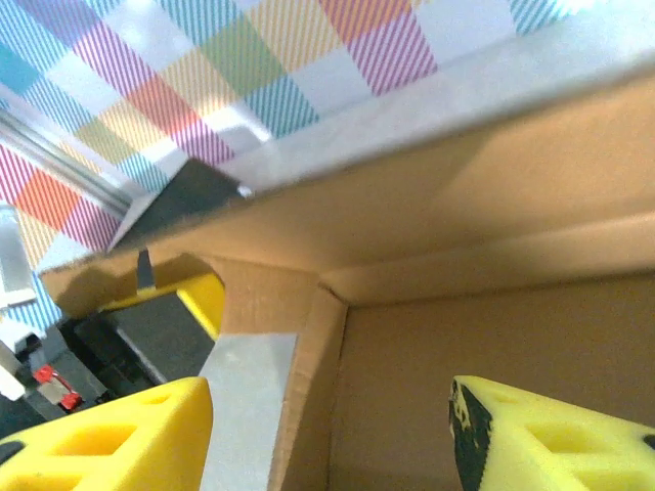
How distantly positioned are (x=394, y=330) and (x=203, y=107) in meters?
0.46

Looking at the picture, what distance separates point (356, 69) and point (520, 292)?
35.3 centimetres

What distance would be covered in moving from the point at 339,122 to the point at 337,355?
1.093ft

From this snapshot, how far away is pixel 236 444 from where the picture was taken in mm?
352

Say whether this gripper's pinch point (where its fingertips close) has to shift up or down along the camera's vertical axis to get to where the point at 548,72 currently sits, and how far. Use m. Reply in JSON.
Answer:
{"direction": "up", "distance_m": 0.201}

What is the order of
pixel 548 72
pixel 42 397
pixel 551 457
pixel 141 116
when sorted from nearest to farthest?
pixel 551 457 < pixel 42 397 < pixel 548 72 < pixel 141 116

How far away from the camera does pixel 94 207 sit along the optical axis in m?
0.82

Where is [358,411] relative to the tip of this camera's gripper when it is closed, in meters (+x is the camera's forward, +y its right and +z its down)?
(0.209, 0.025, 0.089)

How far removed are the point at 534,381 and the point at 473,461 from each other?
0.643 ft

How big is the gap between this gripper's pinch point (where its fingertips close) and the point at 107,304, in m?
0.16

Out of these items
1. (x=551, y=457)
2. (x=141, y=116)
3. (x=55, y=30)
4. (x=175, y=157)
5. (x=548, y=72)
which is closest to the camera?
(x=551, y=457)

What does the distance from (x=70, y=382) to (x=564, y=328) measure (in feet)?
0.87

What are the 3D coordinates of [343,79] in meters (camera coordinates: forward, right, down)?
(0.517, 0.026, -0.216)

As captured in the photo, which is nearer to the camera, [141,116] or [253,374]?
[253,374]

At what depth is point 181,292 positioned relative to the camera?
7.91 inches

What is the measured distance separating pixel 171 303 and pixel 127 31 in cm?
47.8

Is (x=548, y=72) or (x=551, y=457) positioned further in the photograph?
(x=548, y=72)

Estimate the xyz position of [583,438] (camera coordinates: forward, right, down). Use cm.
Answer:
(6.8, 4.5, 3.3)

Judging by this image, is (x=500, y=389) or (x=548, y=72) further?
(x=548, y=72)

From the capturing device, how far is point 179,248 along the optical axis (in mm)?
199

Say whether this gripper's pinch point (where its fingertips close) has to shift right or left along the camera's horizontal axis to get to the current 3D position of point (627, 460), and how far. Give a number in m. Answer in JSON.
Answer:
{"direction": "right", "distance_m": 0.043}

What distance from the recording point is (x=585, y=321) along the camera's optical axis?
244 millimetres

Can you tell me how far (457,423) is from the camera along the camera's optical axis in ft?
0.29

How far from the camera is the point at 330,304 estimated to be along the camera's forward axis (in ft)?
1.05

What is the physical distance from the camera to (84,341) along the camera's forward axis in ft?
0.57

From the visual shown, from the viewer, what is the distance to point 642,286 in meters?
0.24

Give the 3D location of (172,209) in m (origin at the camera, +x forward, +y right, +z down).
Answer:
(0.529, -0.198, -0.050)
